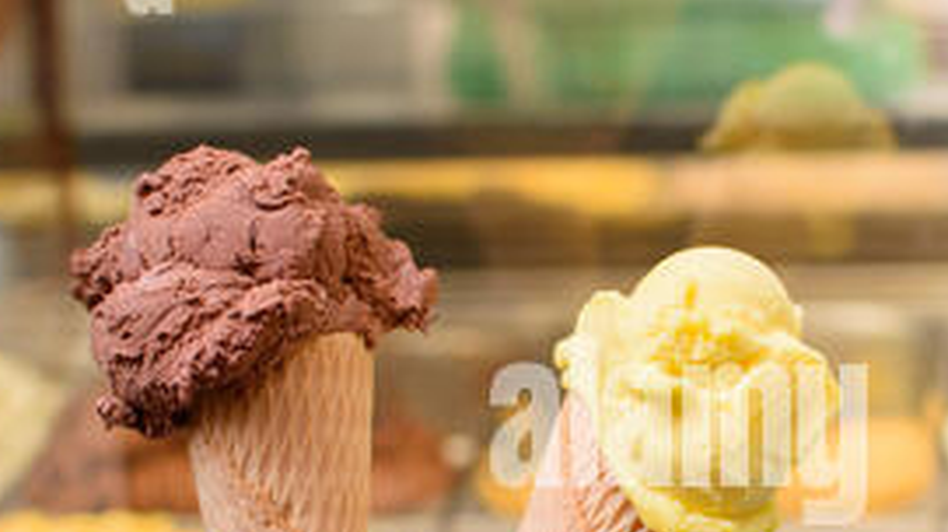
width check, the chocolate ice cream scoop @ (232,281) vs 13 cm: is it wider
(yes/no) no
